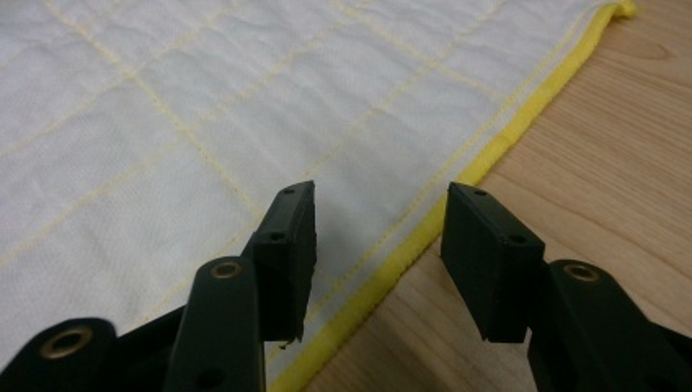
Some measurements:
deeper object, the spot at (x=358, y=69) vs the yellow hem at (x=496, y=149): the spot at (x=358, y=69)
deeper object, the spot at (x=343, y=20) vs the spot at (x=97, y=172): the spot at (x=343, y=20)
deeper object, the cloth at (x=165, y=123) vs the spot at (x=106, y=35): the spot at (x=106, y=35)
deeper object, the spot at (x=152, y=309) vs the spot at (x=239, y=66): the spot at (x=239, y=66)
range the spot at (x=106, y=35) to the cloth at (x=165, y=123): 6.9 centimeters
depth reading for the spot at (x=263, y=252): 6.9 centimeters
